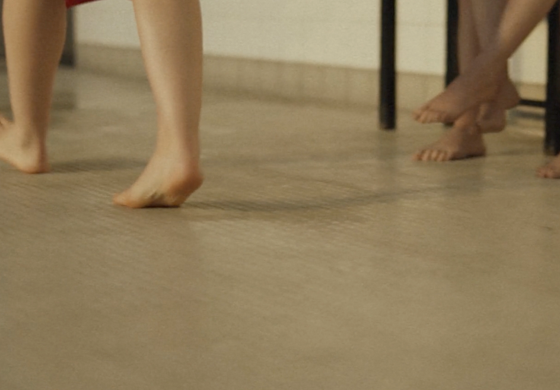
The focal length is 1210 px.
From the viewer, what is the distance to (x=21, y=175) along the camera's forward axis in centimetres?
263

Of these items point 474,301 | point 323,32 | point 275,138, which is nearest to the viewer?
point 474,301

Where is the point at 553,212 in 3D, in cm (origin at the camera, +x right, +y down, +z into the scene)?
(50, 3, 220)

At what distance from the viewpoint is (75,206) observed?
7.35ft

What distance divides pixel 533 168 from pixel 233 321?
1498mm

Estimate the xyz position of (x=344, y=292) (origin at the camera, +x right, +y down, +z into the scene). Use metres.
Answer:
(0.09, 0.13, 1.61)

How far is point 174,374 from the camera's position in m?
1.27

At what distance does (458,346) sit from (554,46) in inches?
75.0

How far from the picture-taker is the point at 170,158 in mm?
2162

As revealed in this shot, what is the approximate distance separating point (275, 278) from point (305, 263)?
0.34 feet

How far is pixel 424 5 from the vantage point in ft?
13.6

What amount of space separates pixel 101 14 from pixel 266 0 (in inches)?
59.0

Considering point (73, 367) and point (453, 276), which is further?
point (453, 276)

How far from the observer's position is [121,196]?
88.4 inches

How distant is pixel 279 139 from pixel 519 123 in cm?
84

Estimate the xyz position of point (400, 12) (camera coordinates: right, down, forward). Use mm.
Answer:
(425, -644, 4251)

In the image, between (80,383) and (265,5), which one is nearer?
(80,383)

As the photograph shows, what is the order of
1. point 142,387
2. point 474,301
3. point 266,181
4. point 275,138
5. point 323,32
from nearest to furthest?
point 142,387
point 474,301
point 266,181
point 275,138
point 323,32

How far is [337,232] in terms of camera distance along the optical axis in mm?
2015

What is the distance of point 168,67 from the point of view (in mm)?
2174

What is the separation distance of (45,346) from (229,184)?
118cm

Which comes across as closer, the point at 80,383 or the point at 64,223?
the point at 80,383

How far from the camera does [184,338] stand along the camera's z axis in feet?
4.58
